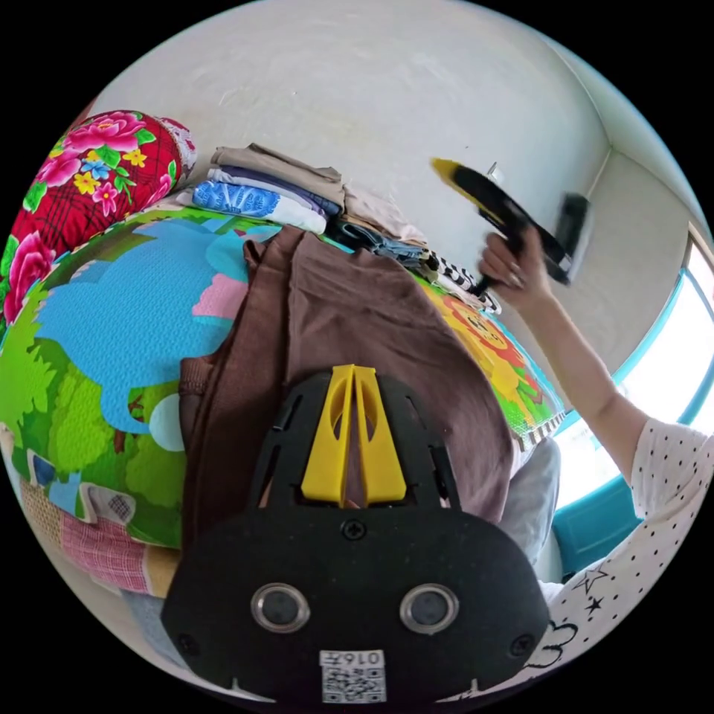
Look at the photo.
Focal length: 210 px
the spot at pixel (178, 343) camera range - 170 mm
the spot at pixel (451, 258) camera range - 1384 mm
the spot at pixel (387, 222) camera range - 690 mm
